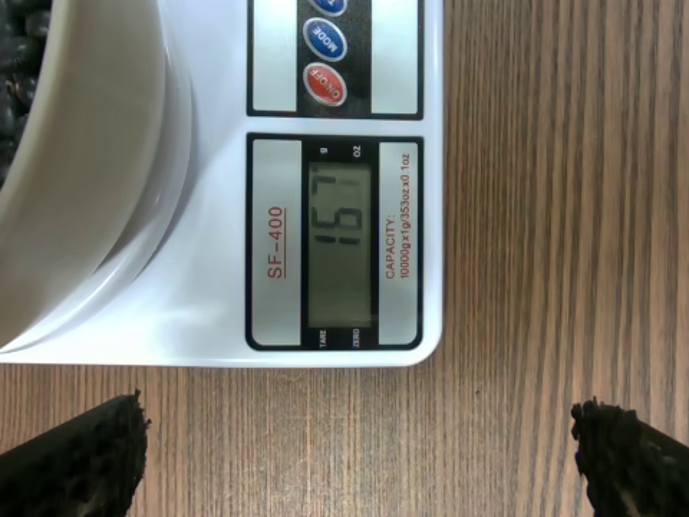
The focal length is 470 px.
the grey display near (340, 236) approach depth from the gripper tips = 7 centimetres
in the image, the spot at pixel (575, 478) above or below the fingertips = below
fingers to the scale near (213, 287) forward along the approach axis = 6 centimetres
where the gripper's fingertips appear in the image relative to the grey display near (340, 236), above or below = below
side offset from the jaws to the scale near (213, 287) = left: 5 centimetres
